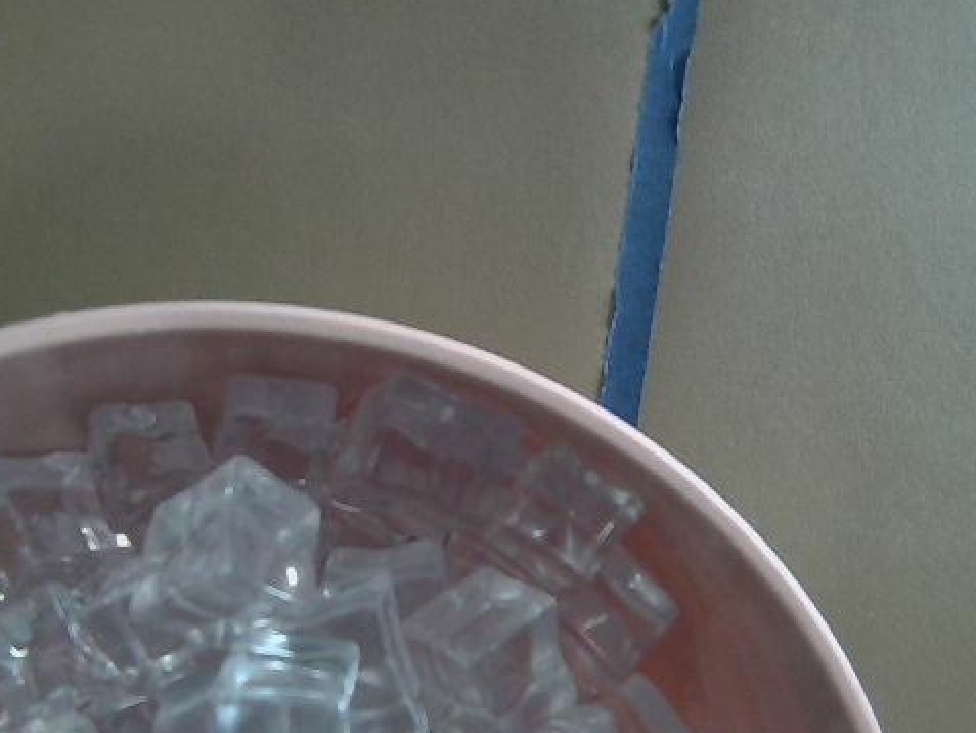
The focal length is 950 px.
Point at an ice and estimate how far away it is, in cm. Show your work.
Location: (150, 453)
Opposite edges: (97, 480), (205, 447)
Size in pixels = √((205 − 97)² + (480 − 447)²) = 113 px
Actual size ≈ 2.1 cm
Distance from the camera = focal length × actual size ÷ size in pixels = 950 × 2.1 ÷ 113 = 17.7 cm
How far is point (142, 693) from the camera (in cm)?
16.9
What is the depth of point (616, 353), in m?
0.223
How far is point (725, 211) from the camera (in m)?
0.220
